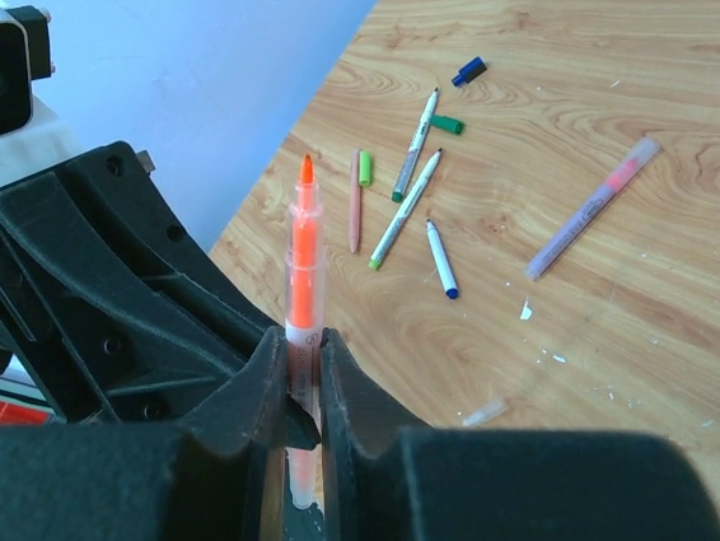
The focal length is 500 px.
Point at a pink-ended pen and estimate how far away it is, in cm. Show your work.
Pixel: (648, 148)
Edge pixels: (526, 275), (653, 141)
Size in pixels = √((653 - 526)² + (275 - 141)²) = 185 px
True size ≈ 11.9 cm
Distance = focal length × true size / size in pixels = 500 × 11.9 / 185 = 32.2 cm
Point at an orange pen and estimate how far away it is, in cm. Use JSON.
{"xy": [305, 250], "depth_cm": 11.6}
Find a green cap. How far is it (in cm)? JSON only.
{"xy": [442, 122], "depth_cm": 48.6}
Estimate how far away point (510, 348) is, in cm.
34.8
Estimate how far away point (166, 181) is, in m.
0.738
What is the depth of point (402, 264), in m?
0.457
